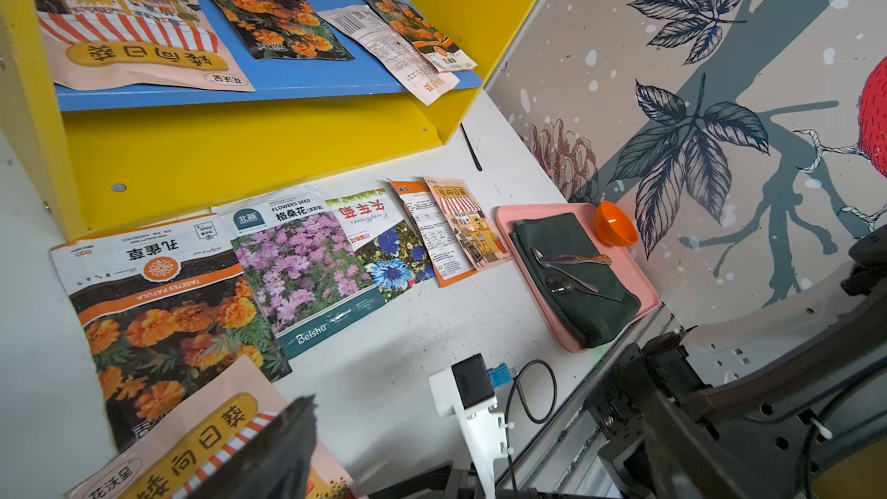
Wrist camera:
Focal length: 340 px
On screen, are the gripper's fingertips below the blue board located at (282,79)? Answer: Yes.
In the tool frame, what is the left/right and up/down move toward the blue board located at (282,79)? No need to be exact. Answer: It's 18 centimeters to the left and 5 centimeters up in the gripper's frame.
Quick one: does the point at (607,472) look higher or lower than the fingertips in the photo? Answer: In the photo, the point at (607,472) appears lower than the fingertips.
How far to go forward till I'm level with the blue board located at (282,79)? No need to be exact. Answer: I'd say 27 centimeters.
